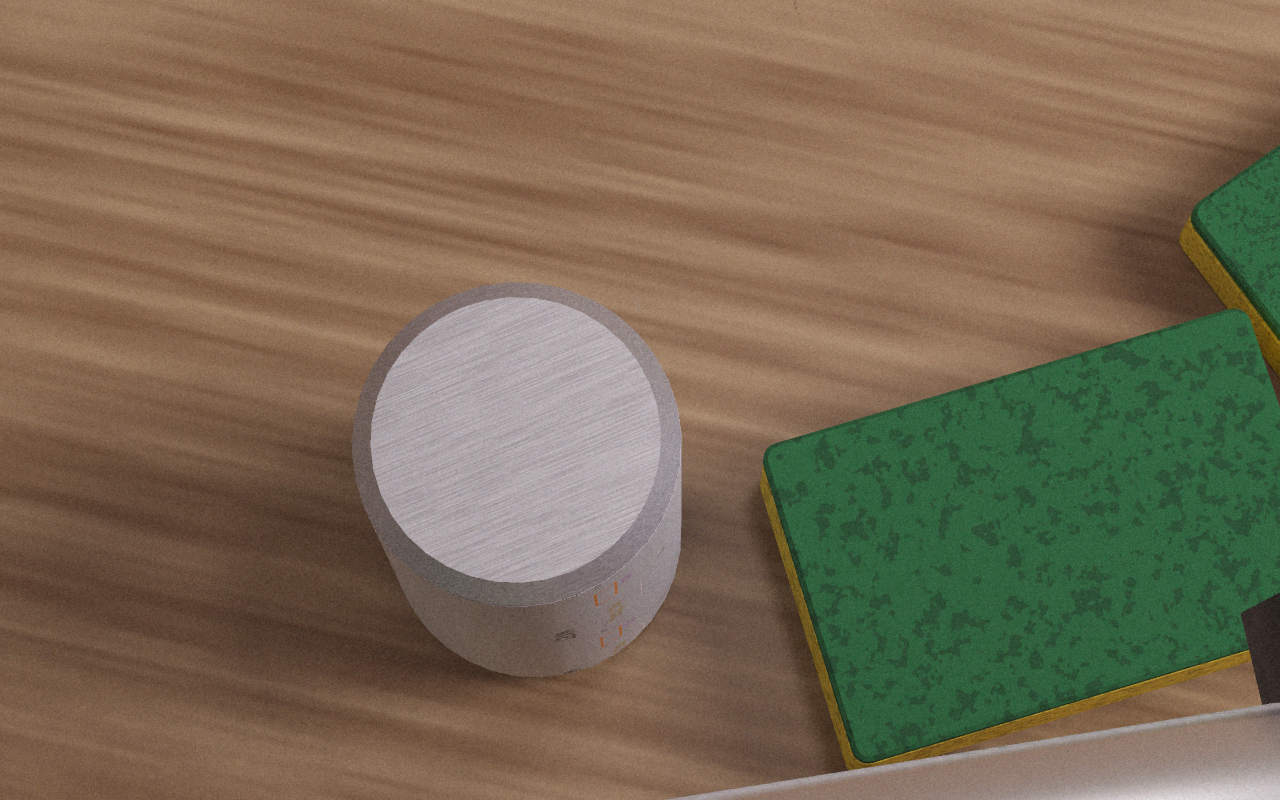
At what distance from the camera does the can seen at (523, 476) appear? I need it in cm. 78.8 cm.
Report the depth value at pixel (665, 426). I need it in cm. 79.1 cm.
From the camera, how far is pixel (1131, 514)? I need it in cm. 87.1 cm.
Can you tell how far the sponge seen at (1034, 539) is from the camera? I need it in cm. 87.0 cm.
Which is closer to where the photo was taken from, pixel (443, 360) or pixel (708, 183)? Pixel (443, 360).
Does pixel (892, 593) fall at a range of less than 200 cm from the camera? (yes/no) Yes.
How far away does pixel (557, 281) sit from the point where this was shot? I need it in cm. 92.1 cm.
